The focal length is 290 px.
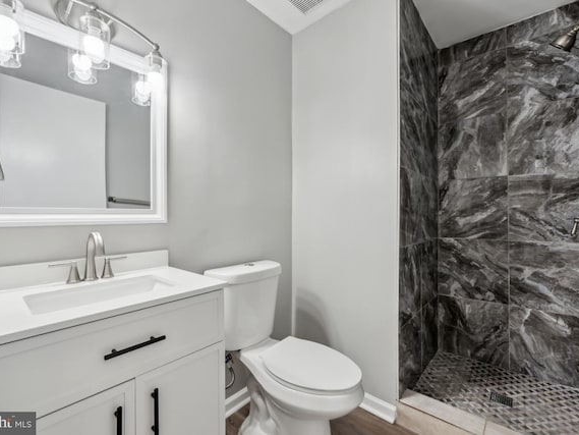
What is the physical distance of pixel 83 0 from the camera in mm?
1108

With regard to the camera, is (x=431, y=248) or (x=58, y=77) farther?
(x=431, y=248)

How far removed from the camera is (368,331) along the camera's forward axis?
5.60 feet

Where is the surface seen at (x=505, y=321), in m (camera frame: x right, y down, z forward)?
(1.52, 0.73, 2.01)

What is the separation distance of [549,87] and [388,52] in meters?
1.17

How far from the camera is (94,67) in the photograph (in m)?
1.19

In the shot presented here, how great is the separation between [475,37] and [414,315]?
6.83ft

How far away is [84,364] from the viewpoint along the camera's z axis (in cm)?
77

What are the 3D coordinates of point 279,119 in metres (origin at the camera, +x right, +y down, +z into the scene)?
(-0.07, -0.68, 2.00)

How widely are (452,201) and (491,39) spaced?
3.91 feet

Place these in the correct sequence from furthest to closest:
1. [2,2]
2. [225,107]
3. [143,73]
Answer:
1. [225,107]
2. [143,73]
3. [2,2]

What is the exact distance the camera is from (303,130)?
6.69ft

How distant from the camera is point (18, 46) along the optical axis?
1.01 meters

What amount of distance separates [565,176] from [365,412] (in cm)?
191

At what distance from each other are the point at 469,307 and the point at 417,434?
3.45 ft

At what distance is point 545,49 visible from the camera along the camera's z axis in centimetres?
187

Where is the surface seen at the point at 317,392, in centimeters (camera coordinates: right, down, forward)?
(12, 71, 117)

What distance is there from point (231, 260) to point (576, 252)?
212 cm

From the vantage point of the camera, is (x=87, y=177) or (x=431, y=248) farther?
(x=431, y=248)

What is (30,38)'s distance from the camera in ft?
3.46

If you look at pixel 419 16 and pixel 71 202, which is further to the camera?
pixel 419 16

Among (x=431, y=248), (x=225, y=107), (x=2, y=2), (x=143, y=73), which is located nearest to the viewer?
(x=2, y=2)

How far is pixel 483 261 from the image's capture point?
2.10 m
